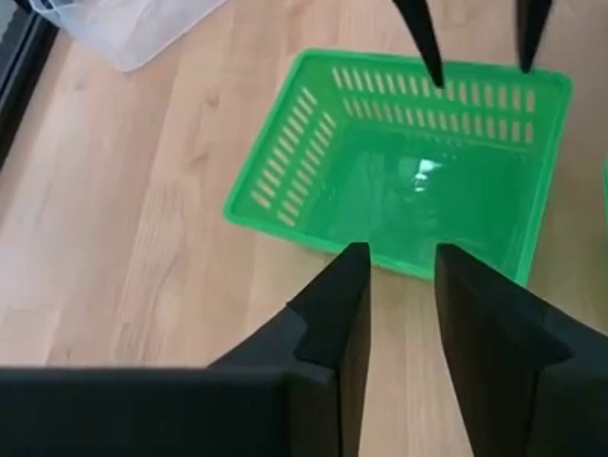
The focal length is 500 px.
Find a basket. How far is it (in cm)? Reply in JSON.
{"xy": [400, 189], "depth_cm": 29.6}
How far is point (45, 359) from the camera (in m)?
0.32
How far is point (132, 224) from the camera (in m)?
0.34
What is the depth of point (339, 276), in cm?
8.7
